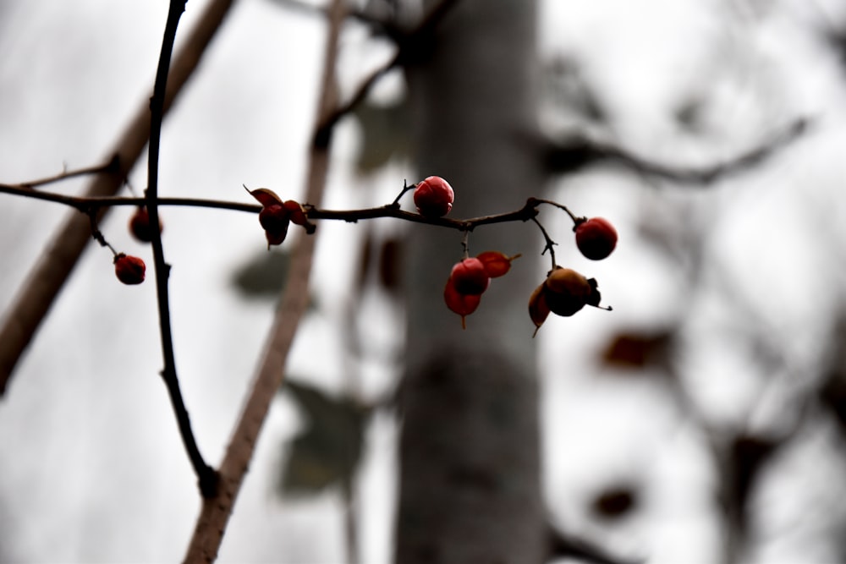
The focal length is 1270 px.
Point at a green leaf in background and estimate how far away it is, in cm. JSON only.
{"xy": [322, 441], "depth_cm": 50.5}
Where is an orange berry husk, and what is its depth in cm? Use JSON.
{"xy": [538, 308], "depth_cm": 21.5}
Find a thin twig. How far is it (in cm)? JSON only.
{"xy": [548, 242], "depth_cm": 22.2}
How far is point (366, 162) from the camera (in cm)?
53.1
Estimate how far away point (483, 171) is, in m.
0.380
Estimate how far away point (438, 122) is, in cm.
39.8
